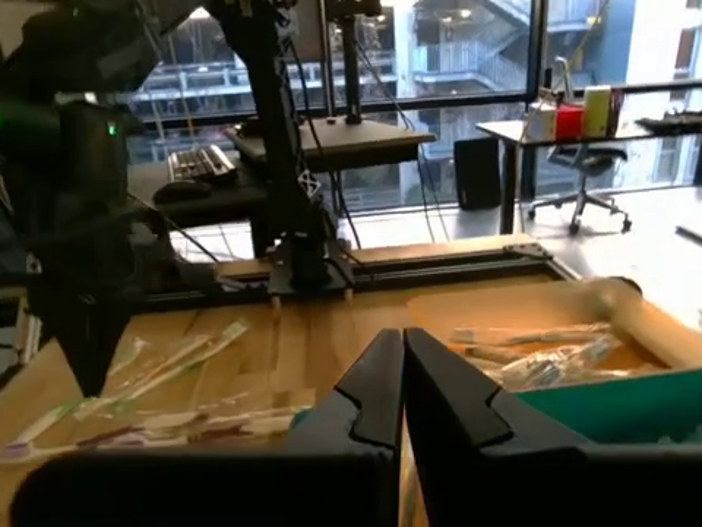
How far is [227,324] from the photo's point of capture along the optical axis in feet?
2.147

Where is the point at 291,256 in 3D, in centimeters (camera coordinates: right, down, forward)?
(-9.0, -1.0, 72.7)

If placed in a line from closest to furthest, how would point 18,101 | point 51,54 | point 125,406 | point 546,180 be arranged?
point 18,101 < point 51,54 < point 125,406 < point 546,180

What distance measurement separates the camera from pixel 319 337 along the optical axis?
1.987 feet

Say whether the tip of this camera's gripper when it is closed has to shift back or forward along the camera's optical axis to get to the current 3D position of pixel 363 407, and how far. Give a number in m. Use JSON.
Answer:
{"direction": "back", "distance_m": 0.042}

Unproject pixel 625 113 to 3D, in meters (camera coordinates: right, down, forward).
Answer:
(1.458, -0.797, 2.452)

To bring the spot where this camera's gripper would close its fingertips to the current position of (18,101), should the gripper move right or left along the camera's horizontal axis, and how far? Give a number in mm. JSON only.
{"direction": "left", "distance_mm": 213}

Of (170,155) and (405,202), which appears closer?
(170,155)

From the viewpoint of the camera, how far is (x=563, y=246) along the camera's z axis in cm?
308.9

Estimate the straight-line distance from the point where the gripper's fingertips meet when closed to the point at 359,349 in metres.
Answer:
0.473

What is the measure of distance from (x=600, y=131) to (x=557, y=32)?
154.1cm

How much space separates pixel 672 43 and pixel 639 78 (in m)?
0.314

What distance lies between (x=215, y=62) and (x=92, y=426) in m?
3.246

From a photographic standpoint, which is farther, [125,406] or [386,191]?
[386,191]

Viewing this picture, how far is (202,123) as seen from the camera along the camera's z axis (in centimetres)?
338.9

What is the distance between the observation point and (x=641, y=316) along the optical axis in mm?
513

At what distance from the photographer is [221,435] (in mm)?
452

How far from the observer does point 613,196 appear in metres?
3.724

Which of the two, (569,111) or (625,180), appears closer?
(569,111)

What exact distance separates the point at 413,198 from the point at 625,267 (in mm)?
1600

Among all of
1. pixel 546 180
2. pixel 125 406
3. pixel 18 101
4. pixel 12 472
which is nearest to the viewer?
pixel 18 101

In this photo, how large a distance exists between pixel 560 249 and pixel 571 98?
998mm

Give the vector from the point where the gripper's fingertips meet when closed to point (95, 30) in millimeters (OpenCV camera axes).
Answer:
(-185, -175, 210)

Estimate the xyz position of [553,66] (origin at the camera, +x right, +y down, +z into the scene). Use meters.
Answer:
(1.490, -1.446, 3.411)

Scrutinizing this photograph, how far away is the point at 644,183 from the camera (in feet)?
12.332

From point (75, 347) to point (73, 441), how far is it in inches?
7.14

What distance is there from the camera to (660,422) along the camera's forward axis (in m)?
0.391
